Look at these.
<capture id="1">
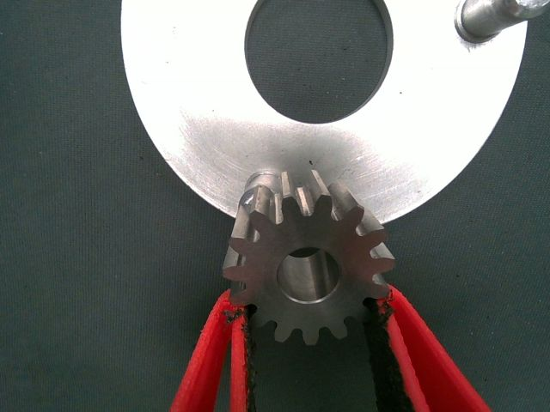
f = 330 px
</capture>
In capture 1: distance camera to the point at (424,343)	3 in
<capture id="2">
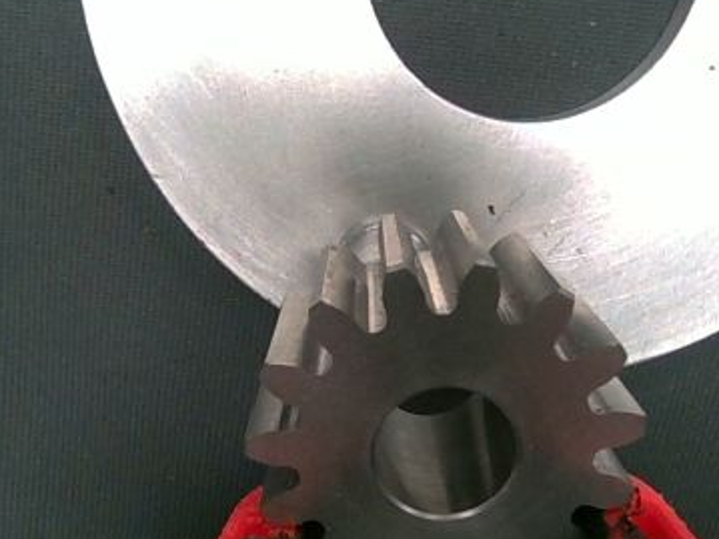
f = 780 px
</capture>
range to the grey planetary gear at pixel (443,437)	4 in
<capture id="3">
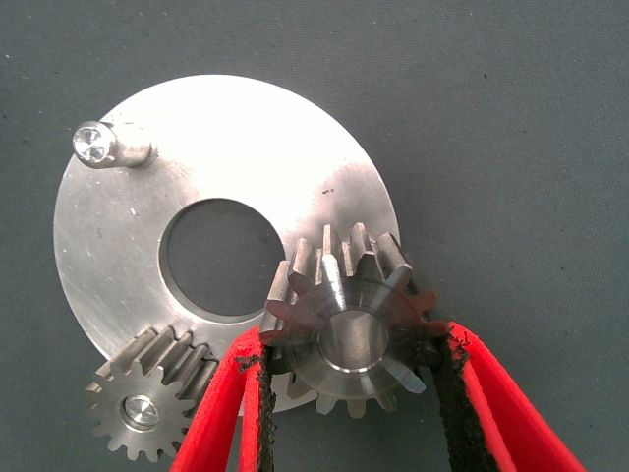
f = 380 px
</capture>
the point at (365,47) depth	5 in
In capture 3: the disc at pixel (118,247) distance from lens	6 in
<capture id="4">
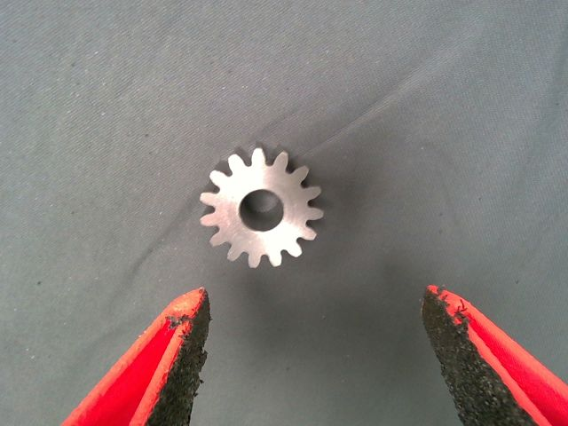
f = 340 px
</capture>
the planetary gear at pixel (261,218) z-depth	5 in
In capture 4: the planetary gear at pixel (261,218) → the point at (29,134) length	4 in
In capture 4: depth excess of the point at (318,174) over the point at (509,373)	3 in
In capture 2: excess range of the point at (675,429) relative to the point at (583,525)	2 in
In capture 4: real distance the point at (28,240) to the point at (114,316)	2 in
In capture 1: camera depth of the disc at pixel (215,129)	5 in
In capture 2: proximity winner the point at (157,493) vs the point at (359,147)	The point at (359,147)
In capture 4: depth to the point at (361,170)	5 in
